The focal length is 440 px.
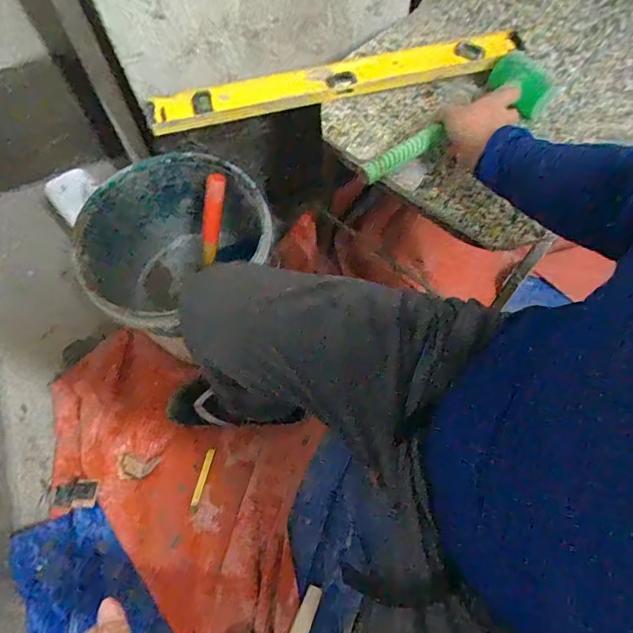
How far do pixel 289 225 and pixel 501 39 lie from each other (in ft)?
1.60

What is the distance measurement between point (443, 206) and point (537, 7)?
39.5cm

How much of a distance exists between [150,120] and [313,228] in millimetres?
378

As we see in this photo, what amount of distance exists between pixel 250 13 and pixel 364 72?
0.637ft

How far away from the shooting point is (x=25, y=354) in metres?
0.99

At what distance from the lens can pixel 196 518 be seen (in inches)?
31.63

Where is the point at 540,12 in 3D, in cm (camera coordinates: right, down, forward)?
(35.8, -48.7, 71.1)

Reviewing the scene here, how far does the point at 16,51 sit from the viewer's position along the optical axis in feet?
2.95

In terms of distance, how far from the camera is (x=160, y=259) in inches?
35.43

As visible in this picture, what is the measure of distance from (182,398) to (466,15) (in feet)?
2.77

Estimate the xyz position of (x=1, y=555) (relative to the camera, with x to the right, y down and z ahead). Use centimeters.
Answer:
(-51.5, 39.0, 72.5)

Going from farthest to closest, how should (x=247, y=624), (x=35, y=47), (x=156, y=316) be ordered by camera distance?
1. (x=35, y=47)
2. (x=247, y=624)
3. (x=156, y=316)

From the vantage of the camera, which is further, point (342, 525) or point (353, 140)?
point (342, 525)

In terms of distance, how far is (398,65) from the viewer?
2.338ft

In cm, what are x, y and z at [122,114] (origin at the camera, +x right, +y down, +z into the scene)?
(-39.9, -41.6, 91.2)

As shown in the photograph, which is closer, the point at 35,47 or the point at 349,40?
the point at 349,40

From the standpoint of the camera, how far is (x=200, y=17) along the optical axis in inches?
25.78

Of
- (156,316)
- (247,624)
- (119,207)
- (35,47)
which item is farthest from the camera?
(35,47)

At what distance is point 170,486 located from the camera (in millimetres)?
822

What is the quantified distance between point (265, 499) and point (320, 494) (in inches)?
4.09

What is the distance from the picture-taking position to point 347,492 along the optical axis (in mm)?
781

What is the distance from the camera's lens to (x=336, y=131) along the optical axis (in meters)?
0.68

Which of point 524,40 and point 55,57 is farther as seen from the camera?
point 55,57
